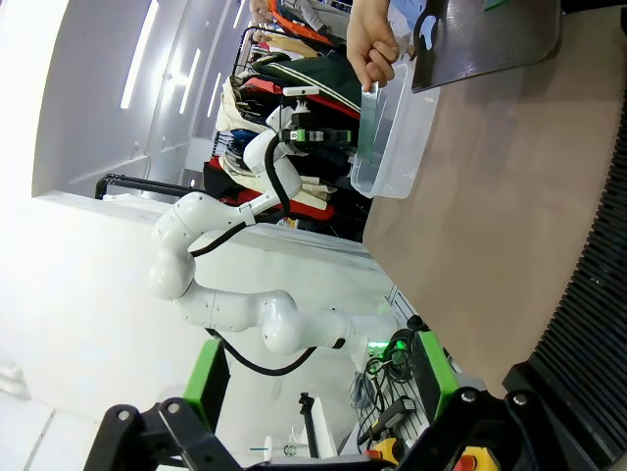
Not the pixel distance, the real one: how far is point x=131, y=221 from point x=41, y=389? A rough figure will do. -> Around 1.8 m.
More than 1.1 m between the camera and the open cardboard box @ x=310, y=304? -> This image doesn't seem to have an open cardboard box in it.
Which of the counter @ x=469, y=207 and point x=419, y=225 is the camera farther from? -> Point x=419, y=225 is the farther one.
Along the viewing direction, how far away is point x=315, y=261? A rough figure will do. -> About 2.0 m from the camera.
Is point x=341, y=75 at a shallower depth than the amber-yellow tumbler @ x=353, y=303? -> This photo doesn't show any amber-yellow tumbler.
